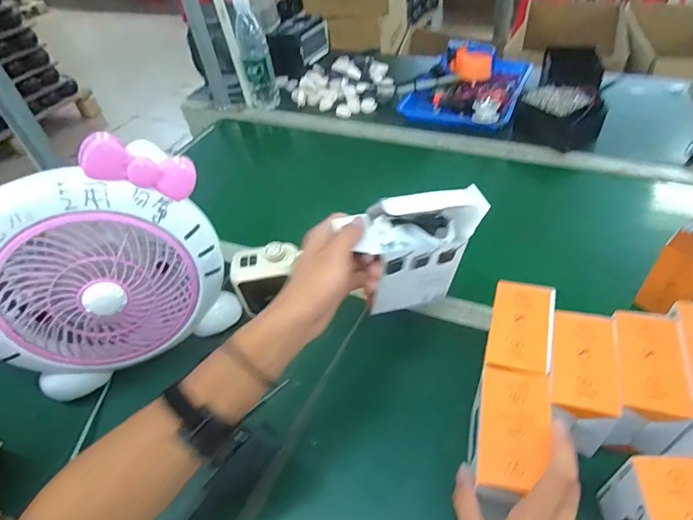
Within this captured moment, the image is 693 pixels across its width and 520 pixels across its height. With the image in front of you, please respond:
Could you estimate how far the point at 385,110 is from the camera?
105.1 centimetres

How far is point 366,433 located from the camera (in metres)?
0.48

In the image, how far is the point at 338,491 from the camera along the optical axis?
439mm

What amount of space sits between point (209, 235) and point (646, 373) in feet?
1.63

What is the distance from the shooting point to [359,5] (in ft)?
5.49

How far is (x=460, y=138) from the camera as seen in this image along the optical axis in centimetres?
92.3

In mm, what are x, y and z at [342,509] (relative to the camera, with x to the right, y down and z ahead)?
(-3, 255, 426)

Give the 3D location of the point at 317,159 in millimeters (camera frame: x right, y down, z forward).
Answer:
(-68, -251, 1108)

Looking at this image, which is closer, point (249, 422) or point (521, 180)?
point (249, 422)

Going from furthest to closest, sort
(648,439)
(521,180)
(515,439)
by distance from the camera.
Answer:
(521,180) > (648,439) > (515,439)

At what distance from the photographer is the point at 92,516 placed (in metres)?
0.34

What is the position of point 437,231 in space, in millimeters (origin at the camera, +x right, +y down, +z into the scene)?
(103, -32, 472)

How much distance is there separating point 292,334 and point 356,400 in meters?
0.17

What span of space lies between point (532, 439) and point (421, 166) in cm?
68.6

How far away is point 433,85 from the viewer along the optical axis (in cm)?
105.3

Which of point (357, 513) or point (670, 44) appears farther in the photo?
point (670, 44)

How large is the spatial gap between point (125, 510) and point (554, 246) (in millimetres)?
750

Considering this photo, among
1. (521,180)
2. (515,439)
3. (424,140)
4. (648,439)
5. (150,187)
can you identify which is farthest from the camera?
(424,140)

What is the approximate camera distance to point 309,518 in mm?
426

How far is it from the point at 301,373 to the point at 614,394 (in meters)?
0.36

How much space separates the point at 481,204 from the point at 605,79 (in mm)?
908

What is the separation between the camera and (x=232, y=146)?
1.18 metres

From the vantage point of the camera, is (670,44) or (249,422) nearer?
(249,422)
